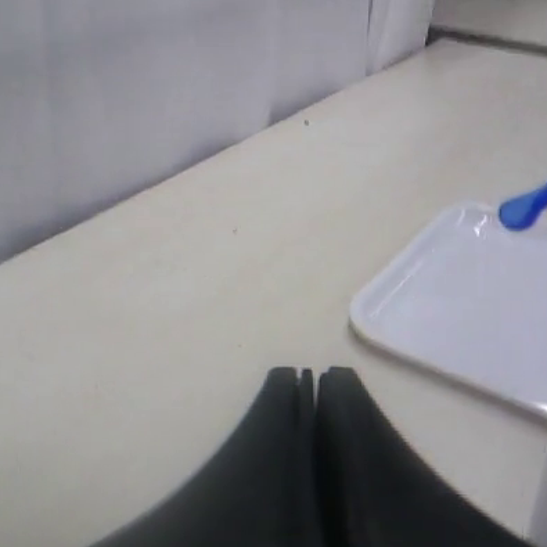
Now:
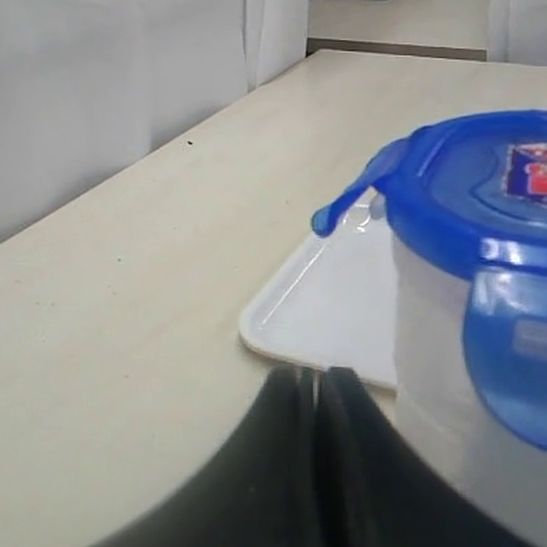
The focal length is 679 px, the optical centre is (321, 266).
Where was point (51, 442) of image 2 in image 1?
[166, 396]
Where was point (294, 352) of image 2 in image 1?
[404, 347]
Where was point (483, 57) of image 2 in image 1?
out of view
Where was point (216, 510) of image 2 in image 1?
on the gripper
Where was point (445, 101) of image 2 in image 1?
out of view
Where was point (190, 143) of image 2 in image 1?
[307, 122]
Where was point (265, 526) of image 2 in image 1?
on the gripper
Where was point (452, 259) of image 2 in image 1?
out of view
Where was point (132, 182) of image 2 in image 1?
[249, 154]
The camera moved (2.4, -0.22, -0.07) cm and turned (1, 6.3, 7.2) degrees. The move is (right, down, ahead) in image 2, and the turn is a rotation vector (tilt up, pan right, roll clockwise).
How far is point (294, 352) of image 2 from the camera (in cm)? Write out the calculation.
Match in image 1: (404, 347)
Lens distortion: small
Without the rotation = (404, 347) rotated by (-1, -6.3, -7.2) degrees = (339, 352)
Parallax in x = 339 - 294 = 45 px
Pixels from centre = 339 - 321 = 18 px
Depth = (focal length * move right - pixels from centre * move ahead) / parallax = (679 * 2.4 - 18 * (-0.07)) / 45 = (1629.6 - (-1.26)) / 45 = 1630.86 / 45 = 36.2 cm
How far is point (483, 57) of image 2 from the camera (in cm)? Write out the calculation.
Match in image 1: out of view, so can't triangulate
Estimated depth ~ 99.7 cm
